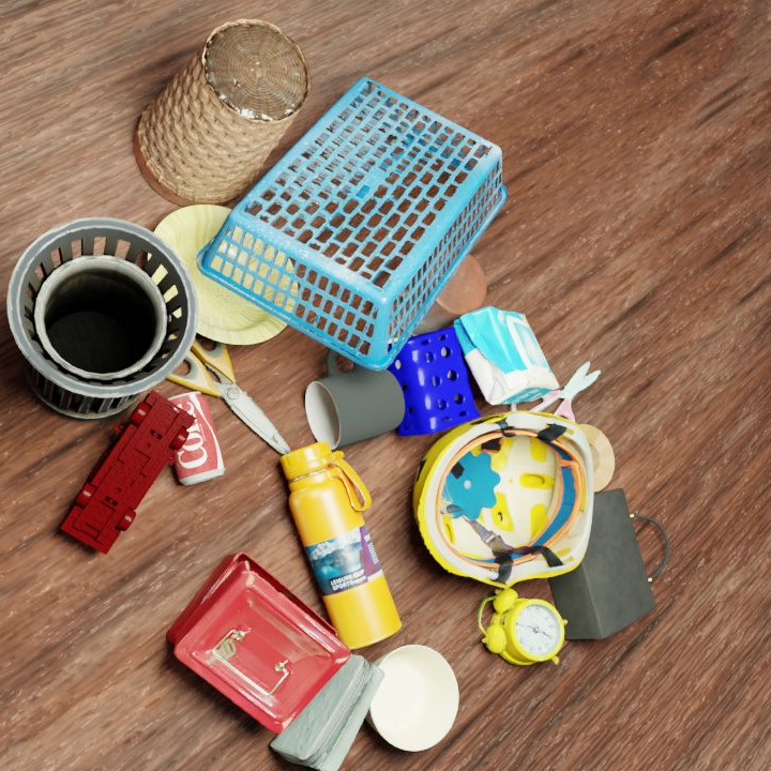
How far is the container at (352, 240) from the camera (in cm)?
116.2
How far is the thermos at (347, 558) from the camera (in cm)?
113.6
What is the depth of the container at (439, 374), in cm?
119.7
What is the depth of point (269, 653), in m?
1.005
